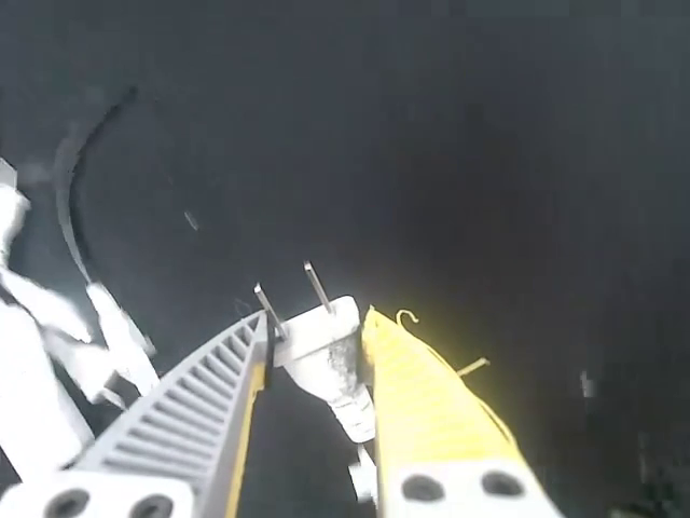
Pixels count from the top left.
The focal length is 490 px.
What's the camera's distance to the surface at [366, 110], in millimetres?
It's about 272 millimetres away.
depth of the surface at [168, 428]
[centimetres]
About 8.6 centimetres.
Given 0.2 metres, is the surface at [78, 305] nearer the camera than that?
no
